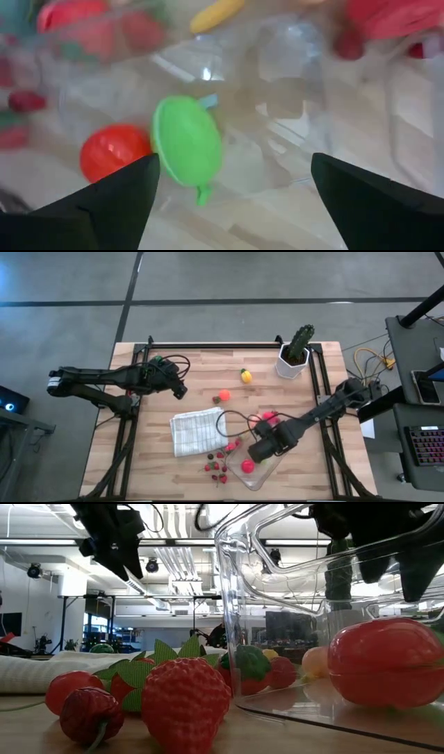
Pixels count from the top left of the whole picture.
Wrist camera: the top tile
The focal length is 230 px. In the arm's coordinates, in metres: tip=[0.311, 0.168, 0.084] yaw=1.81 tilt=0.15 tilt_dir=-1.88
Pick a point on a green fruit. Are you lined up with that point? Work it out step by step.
Green fruit: at (187, 142)
Going straight down, the gripper lands at: (246, 115)
Gap right in the image ≈ -0.040 m
Gap up in the image ≈ -0.010 m
Image right, in the arm's axes = (cos(yaw), sin(yaw)) = (cos(1.81), sin(1.81)) = (-0.237, 0.972)
Image up, in the arm's axes = (-sin(yaw), cos(yaw)) = (-0.972, -0.237)
Move = gap right × image right + gap up × image up = -0.040 × (-0.237, 0.972) + (-0.010) × (-0.972, -0.237) = (0.019, -0.037) m
New position = tip + move = (0.311, 0.168) + (0.019, -0.037) = (0.330, 0.131) m
Length of the move = √(0.019² + (-0.037)²) = 0.042 m
Lined up (within 0.02 m)? 0.042 ≥ 0.02, so no
